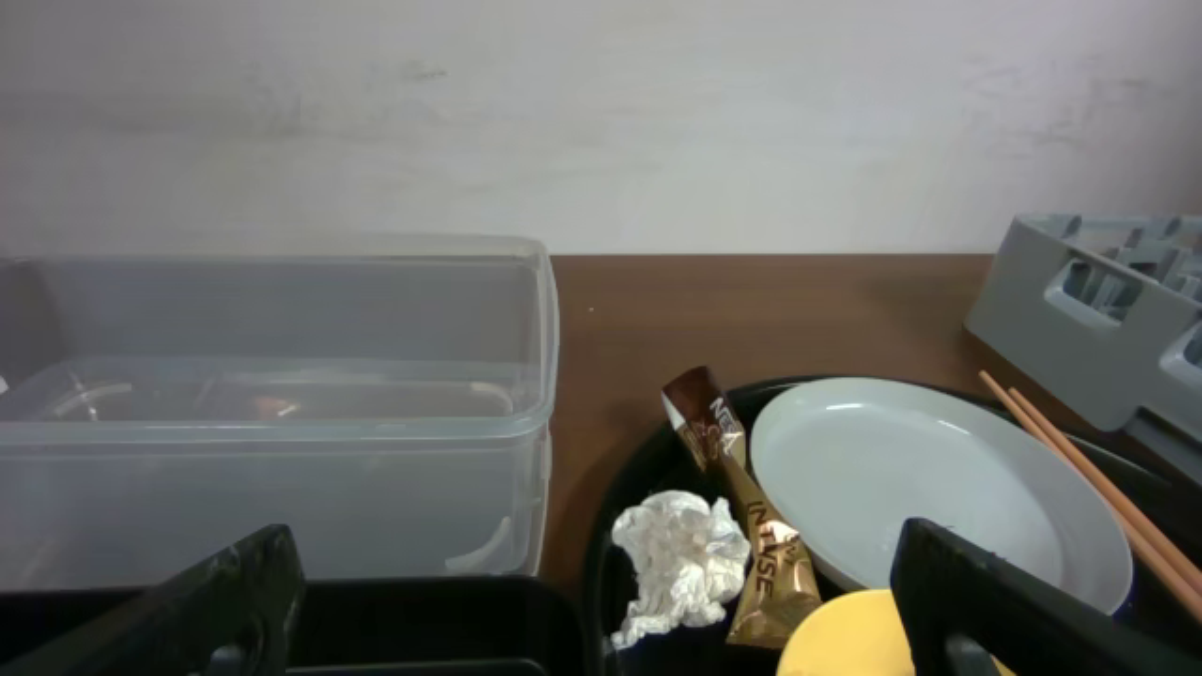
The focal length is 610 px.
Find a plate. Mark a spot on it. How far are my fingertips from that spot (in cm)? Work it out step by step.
Where the fingertips would meet: pixel (596, 554), depth ≈ 9.5 cm
Plate: pixel (878, 451), depth ≈ 38.0 cm
Ahead = object depth − fingertip depth = 38.0 − 9.5 = 28.5 cm
Right of the fingertips ≈ 17.3 cm
Down from the fingertips ≈ 3.7 cm
Distance = √(ahead² + right² + down²) = √(28.5² + 17.3² + 3.7²) = 33.5 cm
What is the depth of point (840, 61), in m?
0.579
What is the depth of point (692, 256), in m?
0.651
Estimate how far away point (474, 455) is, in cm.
22.9
